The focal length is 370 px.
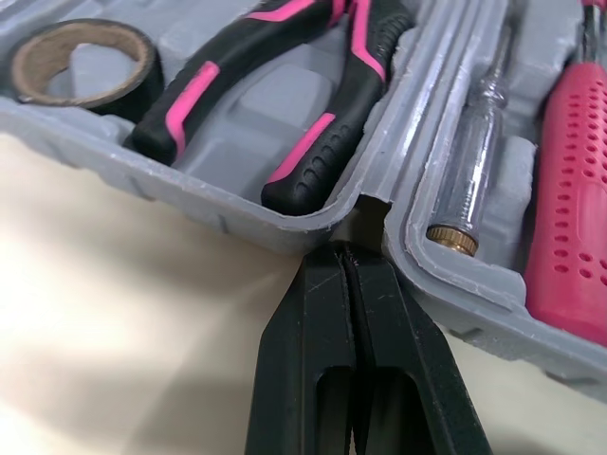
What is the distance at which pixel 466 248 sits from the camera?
0.306 ft

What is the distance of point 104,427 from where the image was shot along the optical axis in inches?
3.07

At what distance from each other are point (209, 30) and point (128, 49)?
0.03 meters

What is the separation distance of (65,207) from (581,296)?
0.432ft

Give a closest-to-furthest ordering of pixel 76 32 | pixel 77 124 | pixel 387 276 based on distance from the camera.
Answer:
pixel 387 276 < pixel 77 124 < pixel 76 32

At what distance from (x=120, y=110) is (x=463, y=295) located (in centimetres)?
10.5

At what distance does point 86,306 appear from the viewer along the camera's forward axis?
0.09m

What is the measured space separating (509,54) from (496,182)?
0.06 meters

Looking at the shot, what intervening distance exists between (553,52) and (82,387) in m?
0.18

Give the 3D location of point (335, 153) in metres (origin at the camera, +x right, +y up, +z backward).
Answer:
(0.008, 0.019, -0.100)

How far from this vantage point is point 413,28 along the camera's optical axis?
136mm

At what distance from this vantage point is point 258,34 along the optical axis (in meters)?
0.12

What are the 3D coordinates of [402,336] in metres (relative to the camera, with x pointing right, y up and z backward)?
(0.016, -0.018, -0.062)

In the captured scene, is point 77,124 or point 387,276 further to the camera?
point 77,124

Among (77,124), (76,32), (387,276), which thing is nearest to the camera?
(387,276)

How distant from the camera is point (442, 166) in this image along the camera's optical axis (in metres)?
0.10

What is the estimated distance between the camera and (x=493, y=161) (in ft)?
0.37

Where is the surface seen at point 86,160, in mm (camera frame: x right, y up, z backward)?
(-58, 17, -99)

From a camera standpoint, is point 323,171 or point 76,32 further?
point 76,32

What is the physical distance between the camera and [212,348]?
8.8 centimetres

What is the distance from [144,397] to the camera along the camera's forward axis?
8.2 centimetres

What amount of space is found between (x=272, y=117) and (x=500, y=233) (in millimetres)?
74

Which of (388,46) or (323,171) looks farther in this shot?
(388,46)
